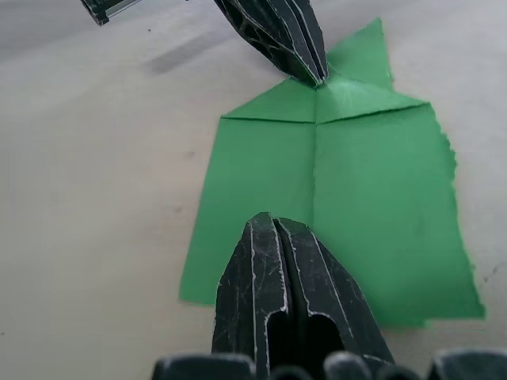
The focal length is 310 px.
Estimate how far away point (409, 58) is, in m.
0.133
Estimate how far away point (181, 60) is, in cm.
15.8
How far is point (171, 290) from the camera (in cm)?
10.0
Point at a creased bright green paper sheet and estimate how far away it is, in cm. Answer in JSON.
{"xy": [379, 207], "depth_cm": 10.0}
